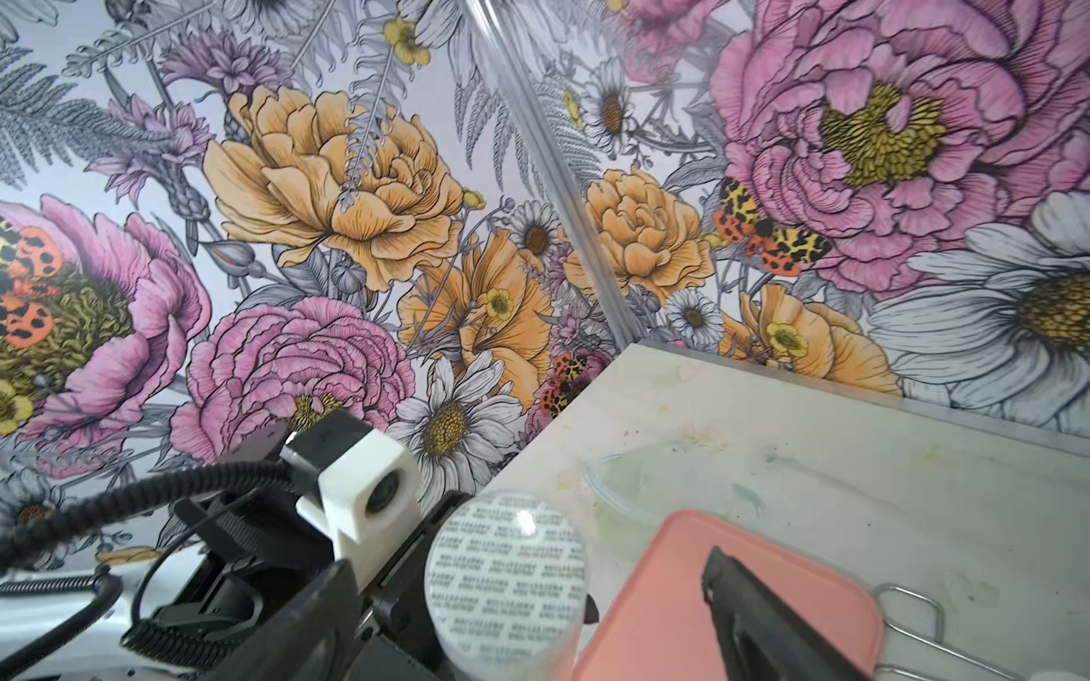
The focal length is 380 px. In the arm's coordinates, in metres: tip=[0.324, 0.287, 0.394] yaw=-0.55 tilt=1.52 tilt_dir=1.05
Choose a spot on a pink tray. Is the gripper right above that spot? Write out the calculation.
Pink tray: at (649, 590)
Going straight down, the gripper lands: below the picture
Gap right in the picture ≈ -0.058 m
Gap up in the picture ≈ 0.209 m
Picture right, in the arm's axes = (cos(yaw), sin(yaw)) = (cos(-0.55), sin(-0.55)) = (0.853, -0.523)
Picture up, in the arm's axes = (-sin(yaw), cos(yaw)) = (0.523, 0.853)
Move = gap right * picture right + gap up * picture up = -0.058 * (0.853, -0.523) + 0.209 * (0.523, 0.853) = (0.060, 0.209) m
New position = tip + move = (0.324, 0.287) + (0.060, 0.209) = (0.384, 0.496) m
Length of the move = sqrt(0.060^2 + 0.209^2) = 0.217 m
Lined up (within 0.02 m)? 0.217 >= 0.02, so no
